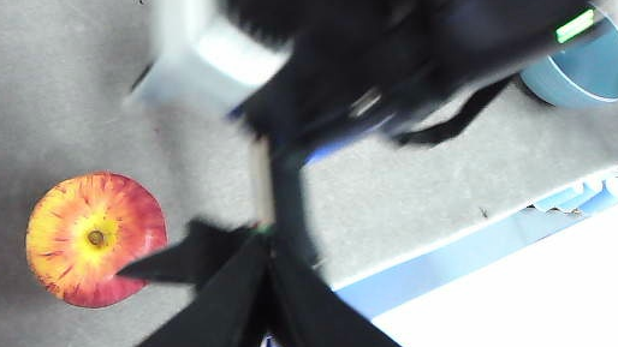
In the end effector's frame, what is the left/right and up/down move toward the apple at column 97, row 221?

left: 3.5 inches and down: 2.7 inches

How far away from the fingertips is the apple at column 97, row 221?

around 7.3 inches

